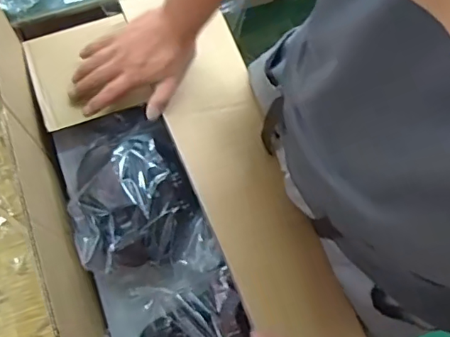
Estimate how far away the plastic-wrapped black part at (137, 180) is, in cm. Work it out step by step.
Edge pixels: (114, 113), (145, 264)
Actual size ≈ 20.4 cm
Apparent size = √((145 − 114)² + (264 − 113)²) = 154 px
Focal length ≈ 520 px
Depth = focal length × actual size / apparent size = 520 × 20.4 / 154 = 68.9 cm
